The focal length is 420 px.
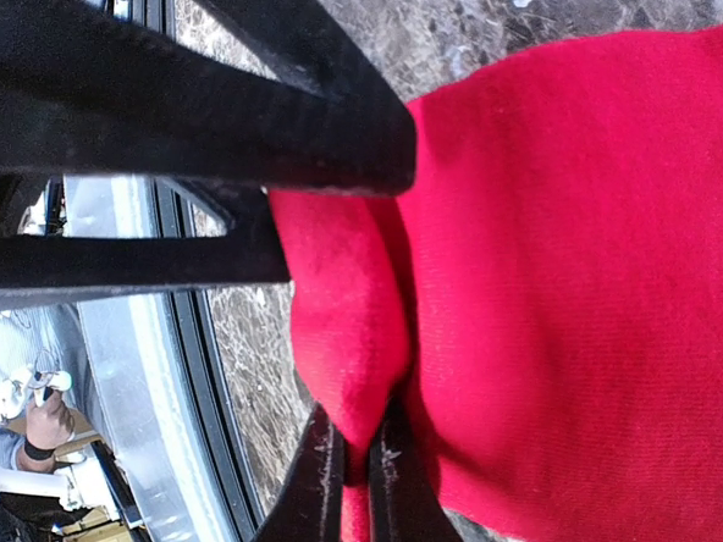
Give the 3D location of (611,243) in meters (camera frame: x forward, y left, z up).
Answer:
(0.047, -0.032, 0.003)

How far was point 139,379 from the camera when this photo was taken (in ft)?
0.864

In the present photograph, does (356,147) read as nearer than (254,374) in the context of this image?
Yes

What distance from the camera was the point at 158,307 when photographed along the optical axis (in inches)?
7.83

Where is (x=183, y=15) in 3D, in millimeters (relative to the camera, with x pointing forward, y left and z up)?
(145, 76, 110)

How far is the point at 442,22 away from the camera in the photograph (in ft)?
0.220

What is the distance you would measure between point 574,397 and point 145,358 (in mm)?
250

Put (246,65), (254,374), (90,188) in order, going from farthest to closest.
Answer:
1. (90,188)
2. (254,374)
3. (246,65)

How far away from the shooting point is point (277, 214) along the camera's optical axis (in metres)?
0.082

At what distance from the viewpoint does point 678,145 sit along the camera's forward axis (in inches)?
1.52

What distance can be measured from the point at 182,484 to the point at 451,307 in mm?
258

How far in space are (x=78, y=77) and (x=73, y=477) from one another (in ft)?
3.378

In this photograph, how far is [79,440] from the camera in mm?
740

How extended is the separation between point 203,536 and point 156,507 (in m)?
0.178

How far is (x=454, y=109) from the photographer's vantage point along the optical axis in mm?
61

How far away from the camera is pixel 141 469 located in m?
0.367

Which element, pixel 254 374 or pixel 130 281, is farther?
pixel 254 374

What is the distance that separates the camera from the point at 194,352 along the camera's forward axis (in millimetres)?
176

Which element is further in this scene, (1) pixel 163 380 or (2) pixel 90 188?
(2) pixel 90 188

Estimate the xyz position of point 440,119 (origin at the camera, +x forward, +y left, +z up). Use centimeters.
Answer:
(6.3, -1.3, 2.4)

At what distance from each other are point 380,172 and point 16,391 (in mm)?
967

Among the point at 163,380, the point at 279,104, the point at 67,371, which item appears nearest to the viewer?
the point at 279,104

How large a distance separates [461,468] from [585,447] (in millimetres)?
24
